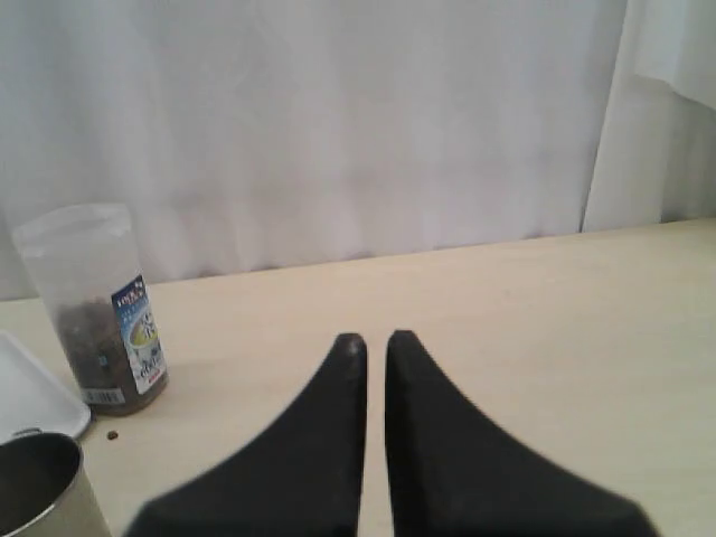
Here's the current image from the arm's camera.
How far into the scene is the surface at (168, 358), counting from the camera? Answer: 55.3 cm.
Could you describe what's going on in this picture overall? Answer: Two dark gripper fingers reach out over a pale wooden table with a white curtain behind it. On the left are a clear plastic container with brown contents and a colourful label, part of a white tray-like item, and a round metal vessel. The rest of the tabletop is mostly bare.
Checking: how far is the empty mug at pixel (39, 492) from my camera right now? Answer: 34.3 cm.
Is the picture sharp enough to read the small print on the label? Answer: No, the image is too soft and low in detail to read the small print.
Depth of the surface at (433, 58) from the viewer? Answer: 63.5 cm.
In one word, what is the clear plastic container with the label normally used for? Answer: Storage
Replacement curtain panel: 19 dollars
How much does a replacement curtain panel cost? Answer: 19 dollars
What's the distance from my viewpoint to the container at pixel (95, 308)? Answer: 43.3 cm.
